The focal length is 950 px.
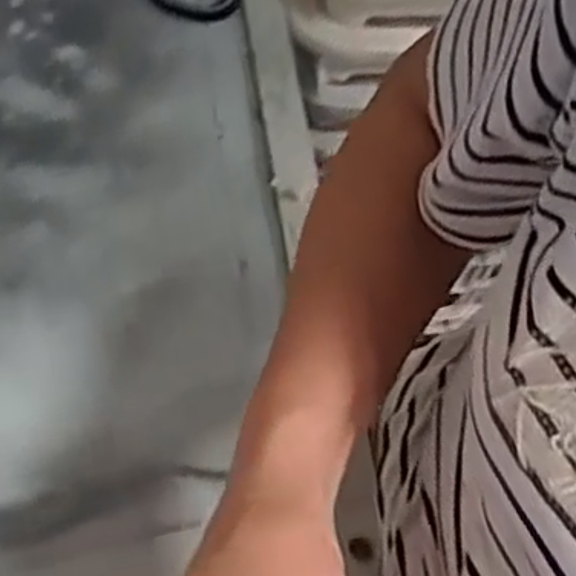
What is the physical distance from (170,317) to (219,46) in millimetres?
193

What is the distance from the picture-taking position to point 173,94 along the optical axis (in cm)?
57.5

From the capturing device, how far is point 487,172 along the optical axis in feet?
1.113

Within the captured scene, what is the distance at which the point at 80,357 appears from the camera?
1.556ft

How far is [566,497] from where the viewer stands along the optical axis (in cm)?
27.5

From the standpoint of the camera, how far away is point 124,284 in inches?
19.64

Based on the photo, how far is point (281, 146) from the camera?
556mm

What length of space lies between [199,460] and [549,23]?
0.256 m

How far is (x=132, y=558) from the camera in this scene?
0.427 m

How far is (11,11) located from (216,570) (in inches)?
16.19

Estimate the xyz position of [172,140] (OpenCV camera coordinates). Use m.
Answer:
(-0.069, -0.087, 0.559)

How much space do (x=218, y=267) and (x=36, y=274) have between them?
0.097m

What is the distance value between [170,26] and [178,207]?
0.134 m

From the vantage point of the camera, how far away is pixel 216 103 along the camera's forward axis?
57.3 centimetres

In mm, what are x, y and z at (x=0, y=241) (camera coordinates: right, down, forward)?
(-155, -25, 503)

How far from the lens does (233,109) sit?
0.572 metres

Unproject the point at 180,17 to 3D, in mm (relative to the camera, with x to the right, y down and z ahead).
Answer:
(-68, -168, 596)

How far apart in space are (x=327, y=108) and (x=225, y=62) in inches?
6.33
